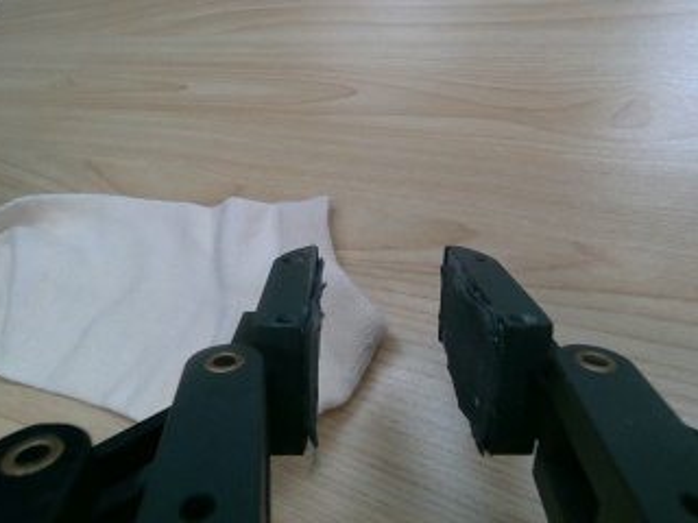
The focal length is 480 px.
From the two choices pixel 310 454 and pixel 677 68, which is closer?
pixel 310 454

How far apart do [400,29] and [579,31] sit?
0.077 m

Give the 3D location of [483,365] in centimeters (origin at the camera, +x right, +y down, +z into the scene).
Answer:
(2.2, 1.7, 7.7)

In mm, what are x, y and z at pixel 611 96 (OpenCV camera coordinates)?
(91, -57, 164)

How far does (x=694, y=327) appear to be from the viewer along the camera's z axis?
0.116 meters

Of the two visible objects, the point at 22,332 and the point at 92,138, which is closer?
the point at 22,332

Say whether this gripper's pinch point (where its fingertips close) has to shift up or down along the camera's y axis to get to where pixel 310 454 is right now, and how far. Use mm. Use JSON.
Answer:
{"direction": "down", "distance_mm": 44}

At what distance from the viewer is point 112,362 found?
0.158 meters

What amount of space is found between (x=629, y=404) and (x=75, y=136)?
27.4cm

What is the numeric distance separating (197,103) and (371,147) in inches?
4.10

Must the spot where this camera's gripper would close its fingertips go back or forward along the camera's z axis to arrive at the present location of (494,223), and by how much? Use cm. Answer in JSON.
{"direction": "forward", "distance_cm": 3.6}

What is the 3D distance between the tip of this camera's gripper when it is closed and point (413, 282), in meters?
0.035

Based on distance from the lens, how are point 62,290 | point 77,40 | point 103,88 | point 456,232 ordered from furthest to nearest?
point 77,40 → point 103,88 → point 62,290 → point 456,232

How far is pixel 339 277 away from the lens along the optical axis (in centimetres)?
14.8

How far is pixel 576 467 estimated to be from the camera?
6.6 centimetres

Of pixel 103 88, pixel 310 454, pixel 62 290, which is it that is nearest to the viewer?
pixel 310 454

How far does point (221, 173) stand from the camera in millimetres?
198

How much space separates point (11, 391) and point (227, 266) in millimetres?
87

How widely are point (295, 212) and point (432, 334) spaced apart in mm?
67

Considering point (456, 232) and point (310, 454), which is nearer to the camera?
point (310, 454)

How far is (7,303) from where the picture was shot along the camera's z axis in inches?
7.26

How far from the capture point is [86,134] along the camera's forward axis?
24.8cm

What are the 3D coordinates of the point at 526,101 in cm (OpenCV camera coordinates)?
(6.5, -5.9, 17.4)

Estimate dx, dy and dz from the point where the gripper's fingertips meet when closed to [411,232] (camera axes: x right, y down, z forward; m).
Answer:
(0.013, -0.016, 0.043)

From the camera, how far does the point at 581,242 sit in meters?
0.137

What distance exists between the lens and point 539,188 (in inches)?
5.95

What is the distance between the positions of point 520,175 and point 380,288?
6.0 centimetres
